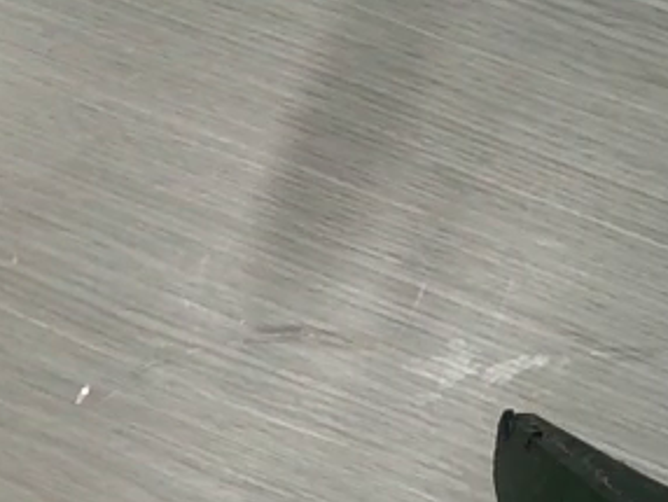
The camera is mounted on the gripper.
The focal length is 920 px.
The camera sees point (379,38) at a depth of 29.4 cm.
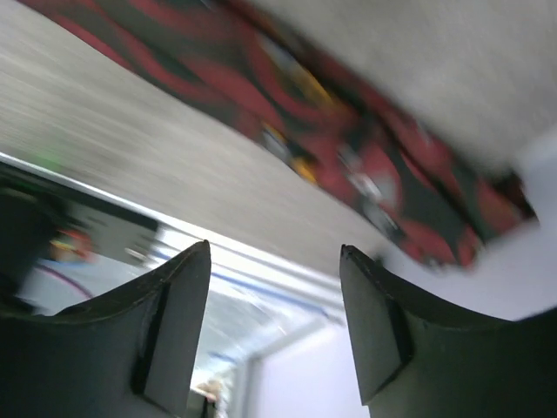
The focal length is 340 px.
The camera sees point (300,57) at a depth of 15.8 cm.
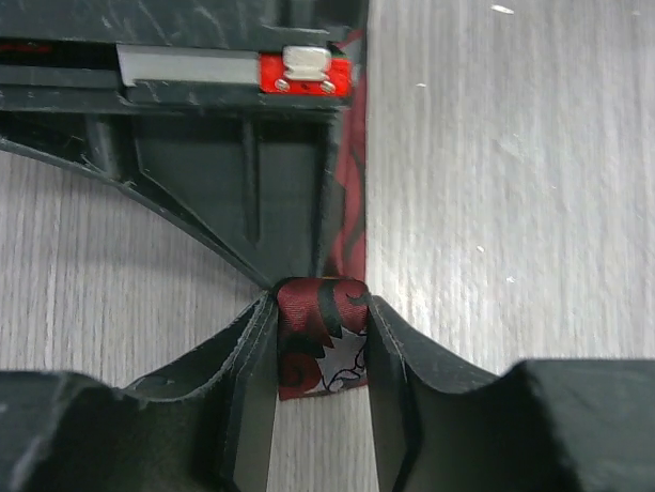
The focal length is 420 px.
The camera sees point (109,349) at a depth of 16.3 cm.
